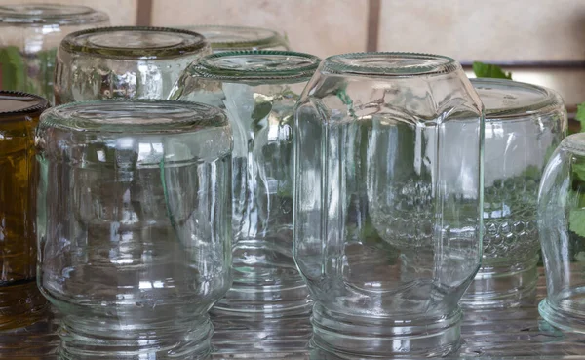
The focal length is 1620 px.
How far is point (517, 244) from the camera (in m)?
0.826
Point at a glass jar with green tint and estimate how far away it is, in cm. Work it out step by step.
Position in the image: (257, 172)
Edge pixels: (248, 51), (269, 318)
Apparent span = √((269 − 248)² + (318 − 51)²) = 268 px
True span ≈ 13.3 cm
Distance from the camera = focal length × true span / apparent span = 1620 × 13.3 / 268 = 80.4 cm
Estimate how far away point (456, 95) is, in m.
0.751
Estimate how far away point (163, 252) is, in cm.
73.9
